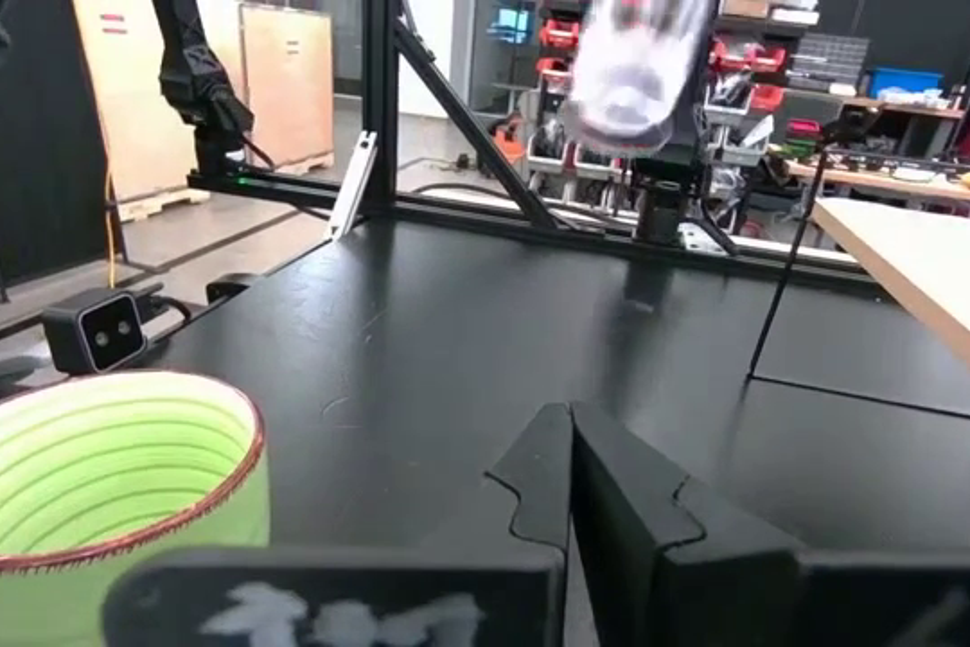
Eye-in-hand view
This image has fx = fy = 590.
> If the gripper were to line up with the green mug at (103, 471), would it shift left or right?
From what I can see, left.
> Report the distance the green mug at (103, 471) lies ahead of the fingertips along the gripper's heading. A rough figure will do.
3 in along the approach axis.
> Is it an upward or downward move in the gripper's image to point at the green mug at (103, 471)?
Go down.
